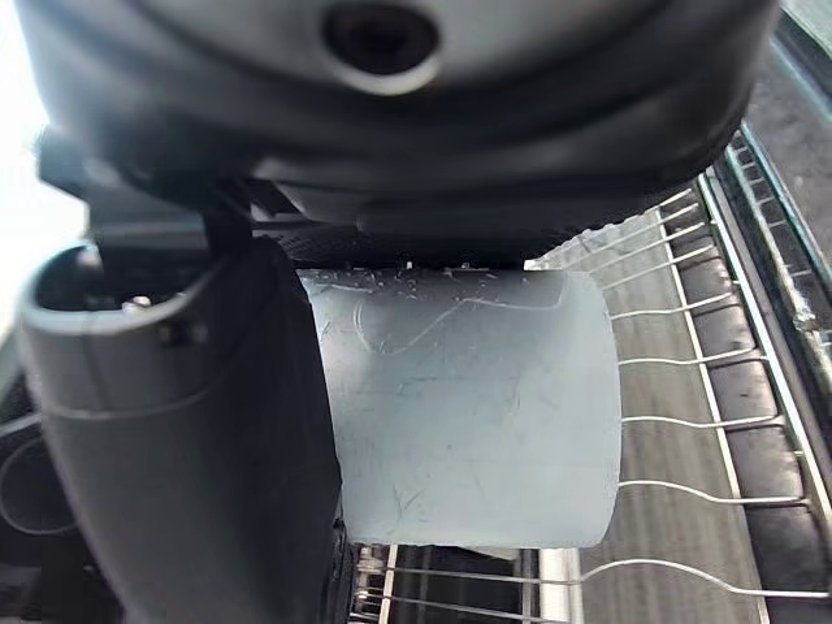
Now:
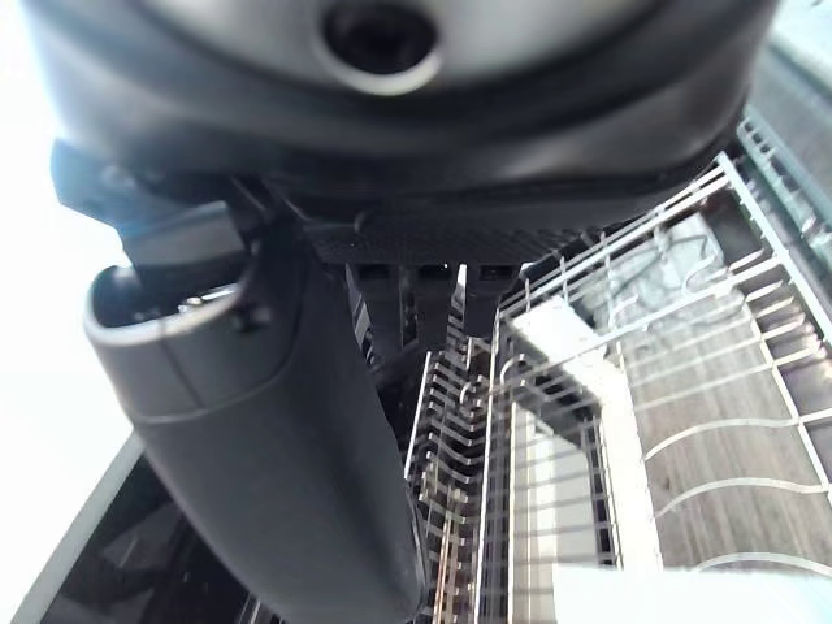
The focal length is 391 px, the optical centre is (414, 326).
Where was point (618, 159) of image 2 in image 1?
on the gripper
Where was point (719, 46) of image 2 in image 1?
on the gripper
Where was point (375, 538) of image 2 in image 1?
on the gripper
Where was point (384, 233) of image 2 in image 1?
on the gripper
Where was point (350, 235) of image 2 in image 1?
on the gripper
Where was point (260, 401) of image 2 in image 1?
on the gripper
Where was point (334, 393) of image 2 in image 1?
on the gripper
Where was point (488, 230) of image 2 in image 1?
on the gripper
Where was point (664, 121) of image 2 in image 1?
on the gripper
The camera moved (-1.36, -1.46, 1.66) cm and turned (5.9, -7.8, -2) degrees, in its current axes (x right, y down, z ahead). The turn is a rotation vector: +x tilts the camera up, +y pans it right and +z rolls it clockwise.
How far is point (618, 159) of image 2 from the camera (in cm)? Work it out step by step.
In image 1: it moves with the camera, so can't triangulate
Estimated depth ~ 5.3 cm
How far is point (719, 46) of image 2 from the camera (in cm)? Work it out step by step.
In image 1: it moves with the camera, so can't triangulate
Estimated depth ~ 4.3 cm
